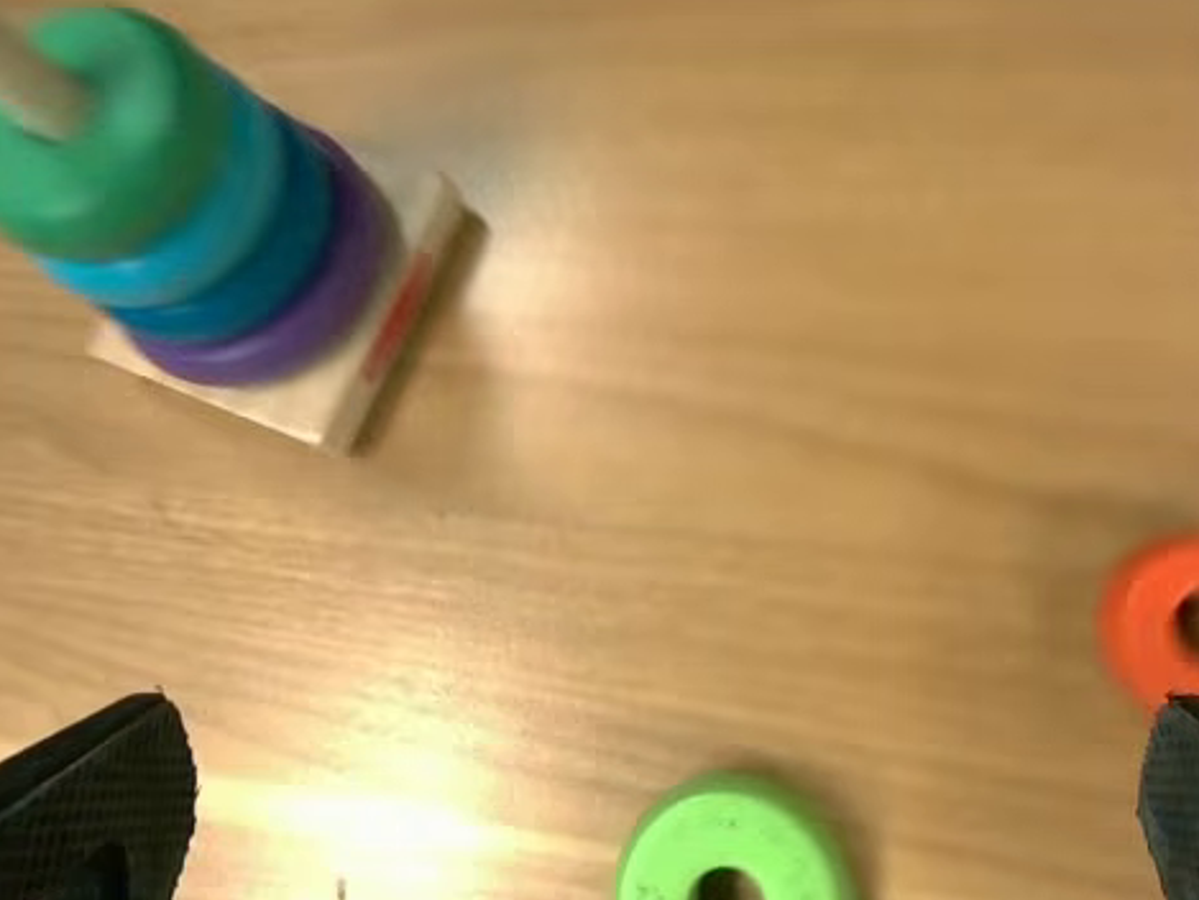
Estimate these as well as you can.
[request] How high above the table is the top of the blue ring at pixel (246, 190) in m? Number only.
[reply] 0.08
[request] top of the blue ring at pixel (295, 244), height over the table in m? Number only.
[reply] 0.06
